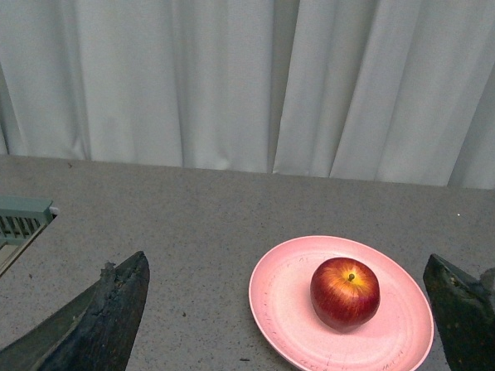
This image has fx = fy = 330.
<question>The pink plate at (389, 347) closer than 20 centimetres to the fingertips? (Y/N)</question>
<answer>N</answer>
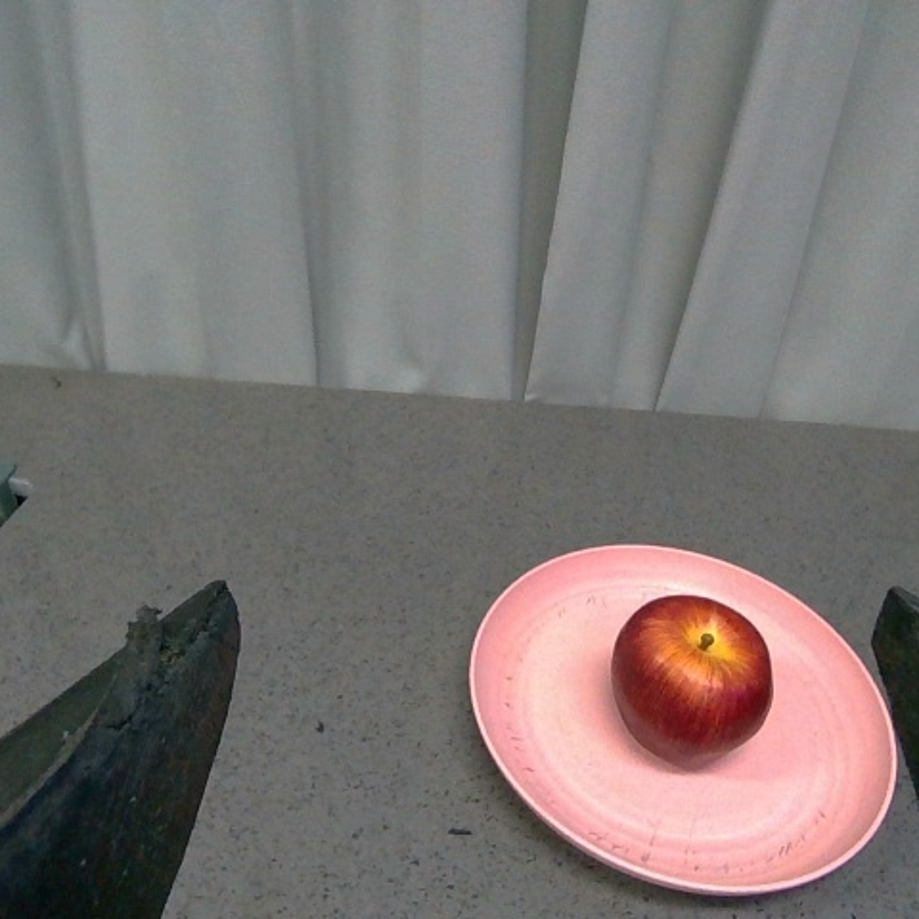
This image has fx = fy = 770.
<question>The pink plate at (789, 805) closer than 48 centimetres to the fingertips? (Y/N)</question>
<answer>Y</answer>
